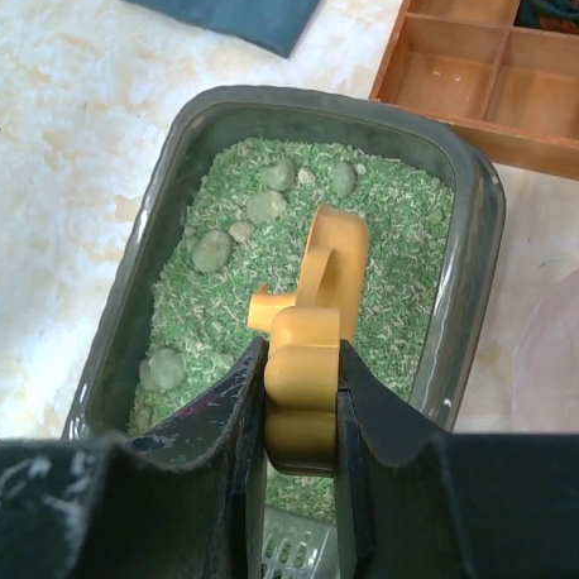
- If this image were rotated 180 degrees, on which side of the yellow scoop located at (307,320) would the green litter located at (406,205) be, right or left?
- Left.
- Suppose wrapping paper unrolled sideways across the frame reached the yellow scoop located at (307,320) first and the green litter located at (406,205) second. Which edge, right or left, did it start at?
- Left.
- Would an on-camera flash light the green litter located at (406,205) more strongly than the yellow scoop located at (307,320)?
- No.
